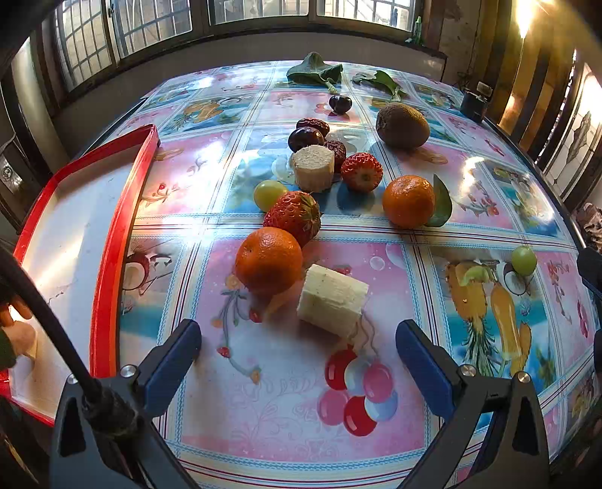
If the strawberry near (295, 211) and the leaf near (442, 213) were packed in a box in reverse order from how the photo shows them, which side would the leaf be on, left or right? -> Left
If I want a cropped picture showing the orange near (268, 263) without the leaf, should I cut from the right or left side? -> Right
